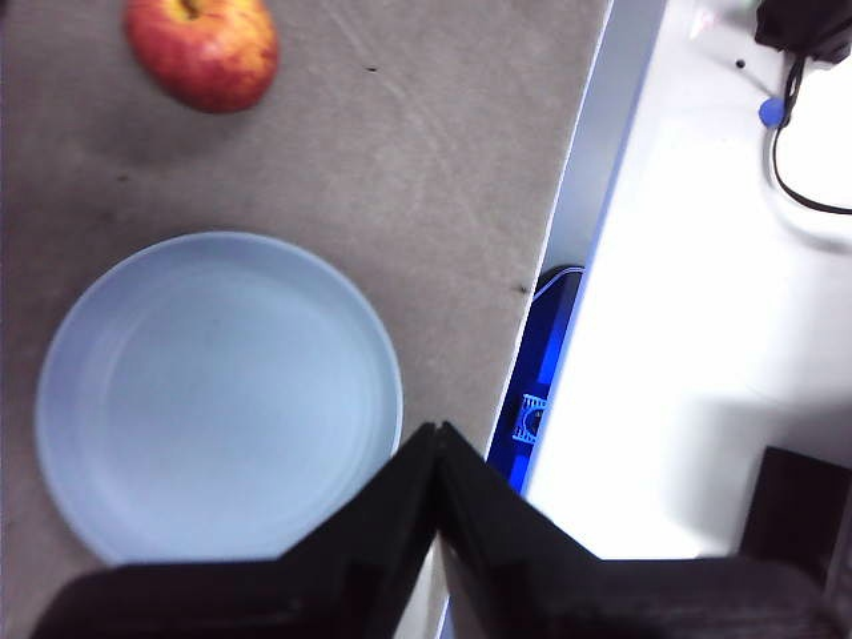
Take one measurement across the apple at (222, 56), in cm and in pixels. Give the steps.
Actual size ≈ 7.5 cm
Endpoints: (135, 56), (277, 56)
Apparent size = 277 − 135 = 142 px
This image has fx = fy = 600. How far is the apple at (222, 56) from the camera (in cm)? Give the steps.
Depth = focal length × actual size ÷ apparent size = 600 × 7.5 ÷ 142 = 31.7 cm
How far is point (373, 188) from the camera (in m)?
0.37
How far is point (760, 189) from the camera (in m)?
0.36
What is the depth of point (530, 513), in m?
0.09
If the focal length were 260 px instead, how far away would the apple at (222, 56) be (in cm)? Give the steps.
Depth = focal length × actual size ÷ apparent size = 260 × 7.5 ÷ 142 = 13.7 cm
